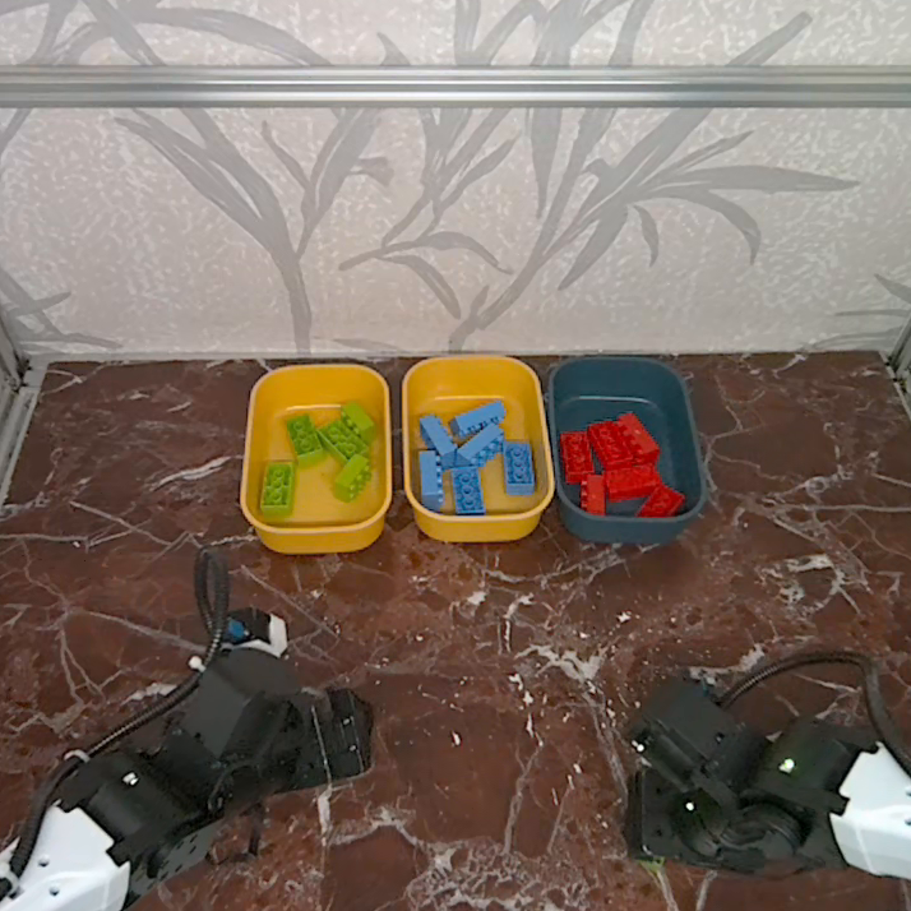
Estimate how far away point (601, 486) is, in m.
1.071
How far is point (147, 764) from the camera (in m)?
0.621
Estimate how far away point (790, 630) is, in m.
0.987
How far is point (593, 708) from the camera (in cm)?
93.0
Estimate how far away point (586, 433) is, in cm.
111.9
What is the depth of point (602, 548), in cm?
105.0
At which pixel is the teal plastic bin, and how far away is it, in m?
(671, 417), 1.137 m
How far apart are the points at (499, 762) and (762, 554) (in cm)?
38.5
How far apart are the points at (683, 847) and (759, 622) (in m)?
0.326
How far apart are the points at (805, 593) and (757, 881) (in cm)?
31.2
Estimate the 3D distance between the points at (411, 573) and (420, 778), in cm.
22.6
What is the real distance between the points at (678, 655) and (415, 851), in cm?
33.2
